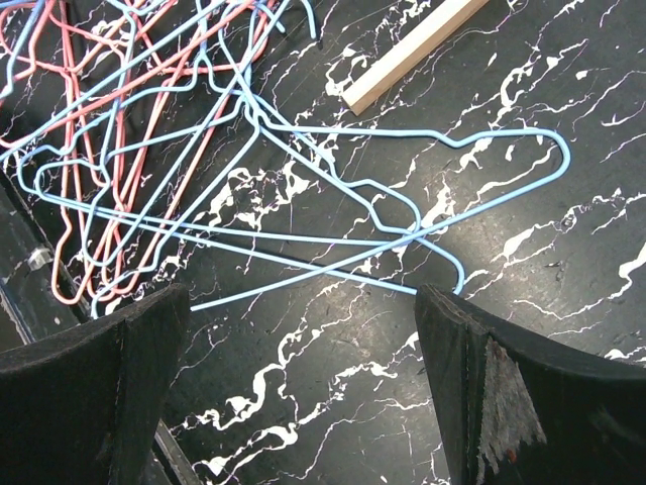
Please identify which of point (393, 383) and point (101, 404) is nearest the camera.

Point (101, 404)

At what distance from the camera does point (462, 49) appear, in centimeters? Roughly is fine. Don't use digits.

Twenty-nine centimetres

Need depth of point (467, 62) from the camera. Report lengths in centimeters. Roughly is fine. Don't use digits.

Twenty-nine centimetres

How much is the distance from point (56, 338) to point (467, 62), in centimeters? Roughly is fine. Don't use digits.

Thirty centimetres

depth of point (489, 318)
Report lengths in centimeters. Roughly is fine. Don't use digits.

Eleven centimetres

